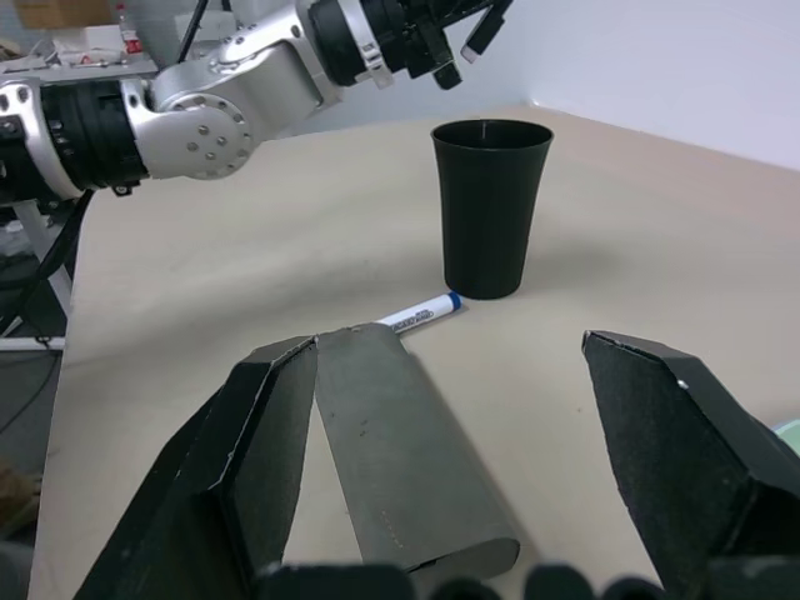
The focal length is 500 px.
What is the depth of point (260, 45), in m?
0.254
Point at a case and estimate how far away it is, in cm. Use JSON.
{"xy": [406, 464], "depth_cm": 20.9}
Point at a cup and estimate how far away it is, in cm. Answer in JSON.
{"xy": [488, 201], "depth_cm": 30.5}
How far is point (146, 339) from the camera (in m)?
0.327
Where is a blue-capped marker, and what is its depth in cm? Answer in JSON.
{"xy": [419, 314], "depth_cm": 32.0}
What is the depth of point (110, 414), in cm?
26.9
